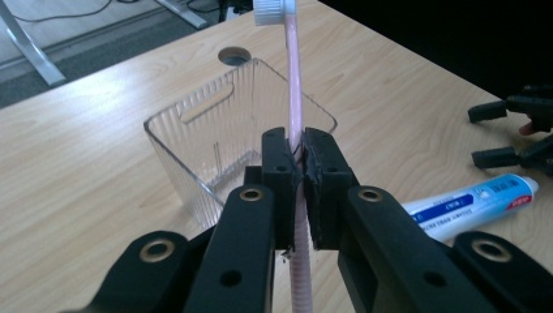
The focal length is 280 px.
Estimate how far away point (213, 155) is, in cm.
25.8
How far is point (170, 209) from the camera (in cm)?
27.1
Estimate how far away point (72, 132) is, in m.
0.312
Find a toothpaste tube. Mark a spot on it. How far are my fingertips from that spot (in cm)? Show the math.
Where the fingertips would meet: pixel (301, 161), depth ≈ 11.2 cm
Toothpaste tube: pixel (448, 213), depth ≈ 26.9 cm
Forward = object depth - fingertip depth = 26.9 - 11.2 = 15.7 cm
Right of the fingertips ≈ 15.4 cm
Down from the fingertips ≈ 5.2 cm
Total distance = √(forward² + right² + down²) = √(15.7² + 15.4² + 5.2²) = 22.6 cm
